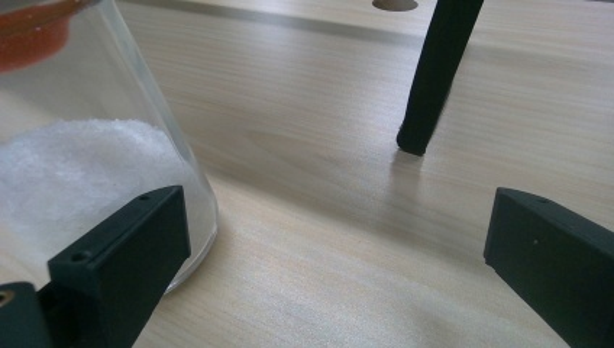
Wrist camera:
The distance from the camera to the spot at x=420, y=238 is 13.6cm.
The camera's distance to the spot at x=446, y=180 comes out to 15.7cm.
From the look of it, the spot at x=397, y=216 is 14.4cm from the camera.
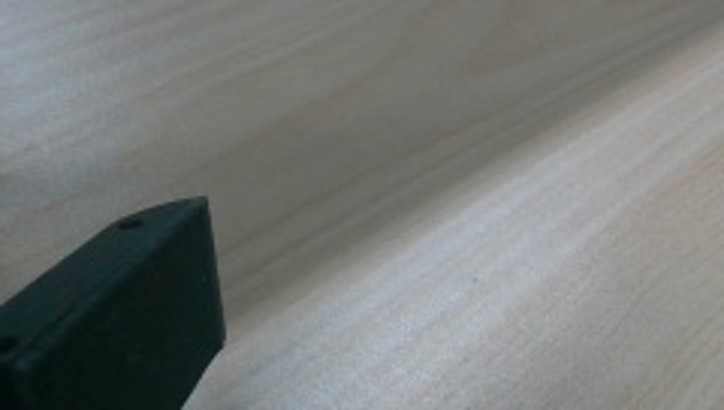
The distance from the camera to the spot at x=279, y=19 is 20.0cm.
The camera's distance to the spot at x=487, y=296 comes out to 14.8cm.
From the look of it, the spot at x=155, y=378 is 8.2cm from the camera.
